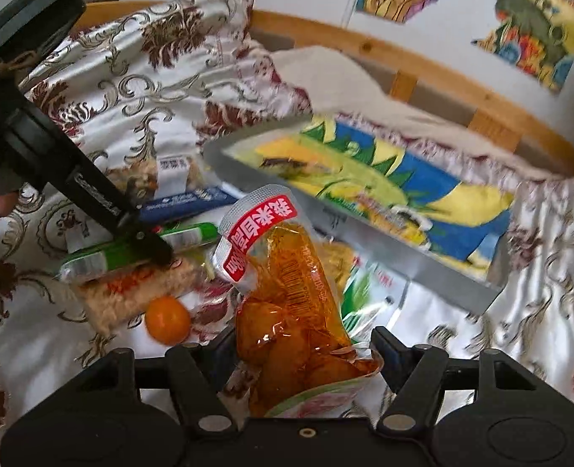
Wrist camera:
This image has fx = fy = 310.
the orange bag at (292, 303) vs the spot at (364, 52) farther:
the spot at (364, 52)
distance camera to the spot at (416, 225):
13.8 inches
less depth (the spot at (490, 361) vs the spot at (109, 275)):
the spot at (490, 361)
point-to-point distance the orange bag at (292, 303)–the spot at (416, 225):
10.5 inches
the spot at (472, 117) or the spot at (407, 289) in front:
the spot at (407, 289)
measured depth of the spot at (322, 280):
5.5 inches
